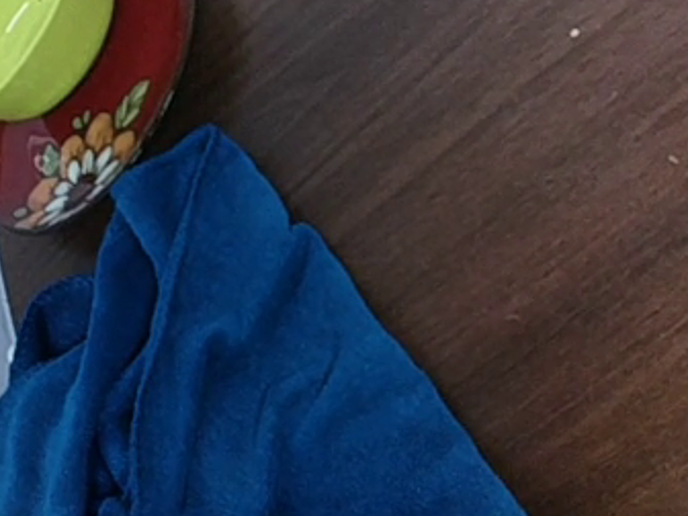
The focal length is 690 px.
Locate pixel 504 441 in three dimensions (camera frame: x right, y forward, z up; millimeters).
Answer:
(46, 192, -54)

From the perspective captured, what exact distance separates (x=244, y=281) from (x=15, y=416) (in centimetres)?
10.7

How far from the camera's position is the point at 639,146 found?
193mm

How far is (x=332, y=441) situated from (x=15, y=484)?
0.438 ft

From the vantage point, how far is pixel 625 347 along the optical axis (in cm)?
18.2

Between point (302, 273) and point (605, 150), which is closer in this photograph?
point (605, 150)

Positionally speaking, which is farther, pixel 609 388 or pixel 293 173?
pixel 293 173

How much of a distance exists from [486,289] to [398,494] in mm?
67

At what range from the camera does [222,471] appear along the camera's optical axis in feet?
0.67

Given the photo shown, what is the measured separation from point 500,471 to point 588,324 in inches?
1.97

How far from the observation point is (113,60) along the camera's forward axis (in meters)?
0.31

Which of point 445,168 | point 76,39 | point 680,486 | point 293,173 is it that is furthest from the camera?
point 76,39

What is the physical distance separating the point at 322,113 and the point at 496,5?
0.246ft

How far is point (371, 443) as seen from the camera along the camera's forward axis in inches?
7.84

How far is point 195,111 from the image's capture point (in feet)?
0.94

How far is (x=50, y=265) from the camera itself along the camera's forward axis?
31.0 cm

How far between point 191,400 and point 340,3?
161 mm

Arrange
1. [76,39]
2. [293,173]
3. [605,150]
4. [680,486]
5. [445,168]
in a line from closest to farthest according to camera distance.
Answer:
[680,486]
[605,150]
[445,168]
[293,173]
[76,39]

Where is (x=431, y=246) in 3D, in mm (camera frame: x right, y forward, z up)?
(28, 219, 4)

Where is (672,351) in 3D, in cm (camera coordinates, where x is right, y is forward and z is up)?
(9.1, 17.5, -2.6)

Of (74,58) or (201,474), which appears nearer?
(201,474)

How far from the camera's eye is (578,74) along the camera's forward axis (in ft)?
0.68

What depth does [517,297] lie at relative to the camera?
20.1cm
